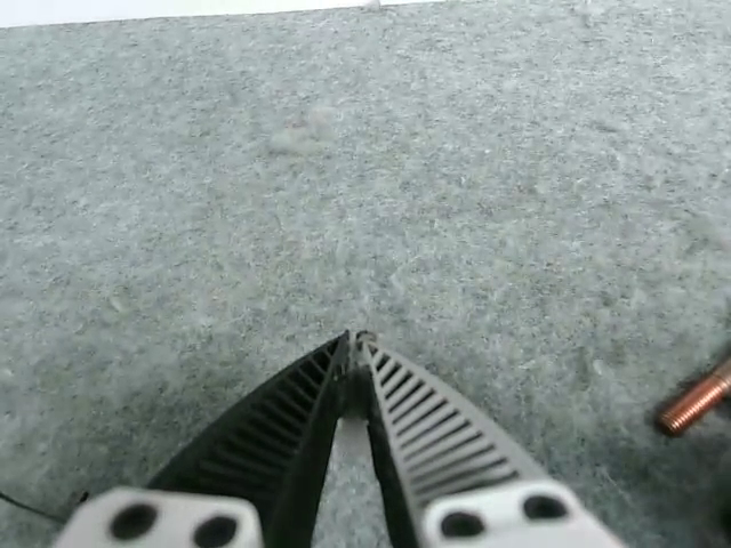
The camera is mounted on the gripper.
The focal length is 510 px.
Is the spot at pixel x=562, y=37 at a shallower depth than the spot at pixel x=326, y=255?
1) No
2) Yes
1
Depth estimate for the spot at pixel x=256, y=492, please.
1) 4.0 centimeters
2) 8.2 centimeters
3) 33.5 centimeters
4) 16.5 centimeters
2
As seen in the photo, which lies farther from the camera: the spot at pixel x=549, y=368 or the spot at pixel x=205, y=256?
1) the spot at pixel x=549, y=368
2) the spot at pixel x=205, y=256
2
